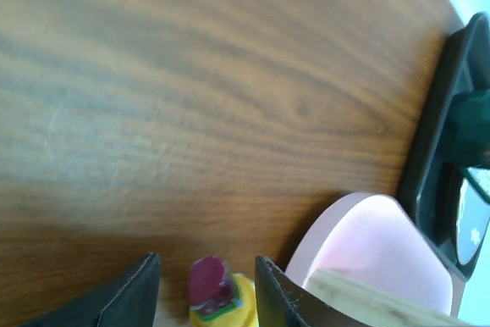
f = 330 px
In camera coordinates, the toy at 223,319 has a depth of 14.3 centimetres.
Centering the tool tip on the toy at 223,319 calls for a sideways translation of 0.8 centimetres right.
